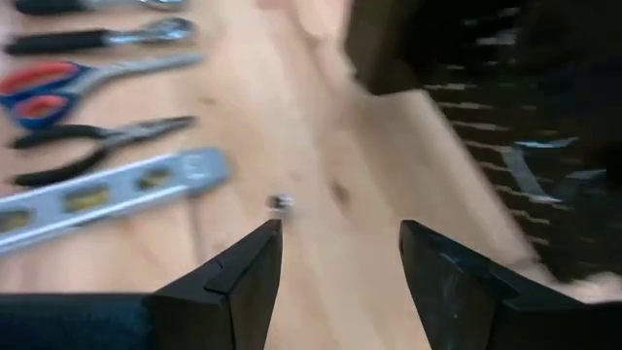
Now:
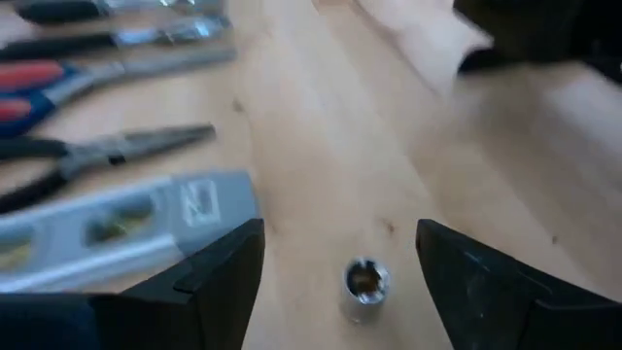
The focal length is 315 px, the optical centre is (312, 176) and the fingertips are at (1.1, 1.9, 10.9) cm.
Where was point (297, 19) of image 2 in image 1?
[246, 23]
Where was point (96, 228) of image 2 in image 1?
[140, 181]
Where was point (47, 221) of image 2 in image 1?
[110, 177]
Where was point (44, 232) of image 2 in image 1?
[112, 184]
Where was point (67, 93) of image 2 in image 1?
[87, 88]
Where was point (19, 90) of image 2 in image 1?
[48, 85]
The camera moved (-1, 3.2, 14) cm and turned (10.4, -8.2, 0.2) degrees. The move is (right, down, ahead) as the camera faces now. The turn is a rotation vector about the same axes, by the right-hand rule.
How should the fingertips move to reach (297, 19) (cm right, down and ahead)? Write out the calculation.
Match in image 1: (246, 23)
Lens distortion: small
With the camera's turn undone = (246, 23) rotated by (-10.4, 8.2, -0.2) degrees = (294, 91)
Disparity in y = 91 - 19 = 72 px
Pixels from centre = 91 - 176 = -85 px
Depth = (focal length × move down - pixels from centre × move ahead) / disparity = (315 × 3.2 - (-85) × 14) / 72 = (1008 - (-1190)) / 72 = 2198 / 72 = 30.5 cm
Right of the camera = (x - centre x) × depth / focal length = (297 - 312) × 30.5 / 315 = -1.5 cm
Down from the camera = (y - centre y) × depth / focal length = (19 - 176) × 30.5 / 315 = -15.2 cm
Offset = (right, down, depth) - fingertips = (-1.5, -15.2, 30.5) - (1.1, 1.9, 10.9) = (-2.6, -17.1, 19.6) cm
Would the fingertips close on that exact spot? no
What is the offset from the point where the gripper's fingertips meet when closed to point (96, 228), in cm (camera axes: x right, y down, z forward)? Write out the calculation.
Match in image 1: (140, 181)
Lens distortion: small
With the camera's turn undone = (140, 181) rotated by (-10.4, 8.2, -0.2) degrees = (192, 237)
Disparity in x = 192 - 96 = 96 px
Pixels from centre = 192 - 312 = -120 px
Depth = (focal length × move right - pixels from centre × move ahead) / disparity = (315 × (-1) - (-120) × 14) / 96 = (-315 - (-1680)) / 96 = 1365 / 96 = 14.2 cm
Right of the camera ≈ -9.9 cm
Down from the camera ≈ 2.4 cm
Offset = (right, down, depth) - fingertips = (-9.9, 2.4, 14.2) - (1.1, 1.9, 10.9) = (-11.0, 0.5, 3.3) cm
Would the fingertips close on that exact spot? no
